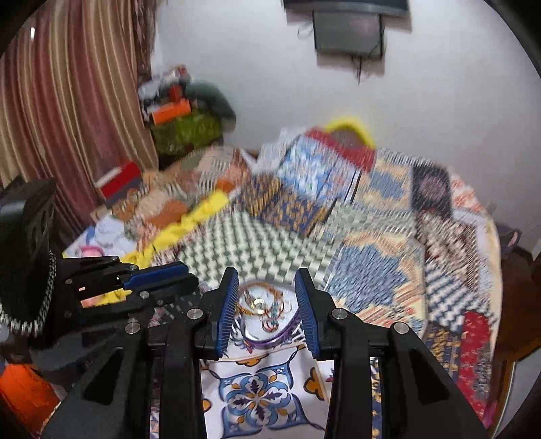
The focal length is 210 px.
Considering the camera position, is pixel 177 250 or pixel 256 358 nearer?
pixel 256 358

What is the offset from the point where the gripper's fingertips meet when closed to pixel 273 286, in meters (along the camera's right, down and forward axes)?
(0.013, 0.055, 0.162)

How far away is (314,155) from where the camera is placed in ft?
1.806

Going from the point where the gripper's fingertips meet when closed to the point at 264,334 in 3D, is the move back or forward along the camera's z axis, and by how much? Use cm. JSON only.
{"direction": "forward", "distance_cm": 10.8}

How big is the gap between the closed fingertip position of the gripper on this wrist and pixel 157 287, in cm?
8.2

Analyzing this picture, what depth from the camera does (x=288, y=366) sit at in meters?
0.199

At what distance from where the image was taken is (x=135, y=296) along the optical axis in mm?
119

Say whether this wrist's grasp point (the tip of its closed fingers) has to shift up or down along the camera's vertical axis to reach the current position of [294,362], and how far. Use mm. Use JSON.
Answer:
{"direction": "down", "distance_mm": 126}

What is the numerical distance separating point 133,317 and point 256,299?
0.200m

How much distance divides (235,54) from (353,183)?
4.418 feet

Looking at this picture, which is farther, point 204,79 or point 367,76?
point 204,79

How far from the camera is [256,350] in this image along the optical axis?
0.796 ft

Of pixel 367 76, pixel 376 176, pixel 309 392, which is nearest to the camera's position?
pixel 309 392

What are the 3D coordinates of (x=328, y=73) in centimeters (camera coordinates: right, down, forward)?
(39.3, -91.2, 98.3)

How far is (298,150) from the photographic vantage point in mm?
554

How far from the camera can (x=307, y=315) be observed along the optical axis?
88mm

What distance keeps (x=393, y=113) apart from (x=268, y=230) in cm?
113.9

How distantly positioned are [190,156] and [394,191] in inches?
40.90

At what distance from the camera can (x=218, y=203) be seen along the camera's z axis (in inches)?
22.89

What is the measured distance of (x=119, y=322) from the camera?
0.308 ft

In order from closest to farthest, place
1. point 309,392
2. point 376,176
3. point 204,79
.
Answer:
point 309,392, point 376,176, point 204,79

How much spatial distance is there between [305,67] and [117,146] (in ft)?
5.088

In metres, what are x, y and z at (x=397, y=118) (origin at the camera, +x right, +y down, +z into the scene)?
(0.802, -0.630, 0.942)

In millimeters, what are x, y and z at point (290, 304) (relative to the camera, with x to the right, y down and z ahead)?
(37, 110, 267)

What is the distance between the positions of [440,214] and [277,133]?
1.286 meters

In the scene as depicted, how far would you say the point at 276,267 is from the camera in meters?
0.338

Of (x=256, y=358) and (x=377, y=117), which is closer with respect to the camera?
(x=256, y=358)
